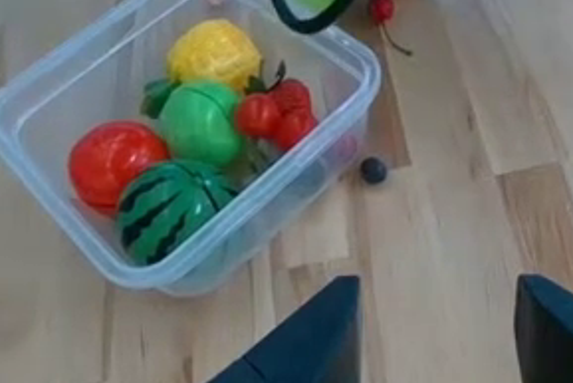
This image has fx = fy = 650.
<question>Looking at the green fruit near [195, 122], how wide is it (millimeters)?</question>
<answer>Around 42 mm</answer>
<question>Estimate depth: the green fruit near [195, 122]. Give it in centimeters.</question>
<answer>Around 35.3 cm</answer>
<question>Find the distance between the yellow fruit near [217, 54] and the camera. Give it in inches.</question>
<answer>Around 15.5 in</answer>
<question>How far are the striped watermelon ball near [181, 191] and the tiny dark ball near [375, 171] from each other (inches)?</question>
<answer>Around 4.4 in</answer>
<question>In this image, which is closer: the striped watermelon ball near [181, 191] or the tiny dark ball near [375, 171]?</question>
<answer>The striped watermelon ball</answer>
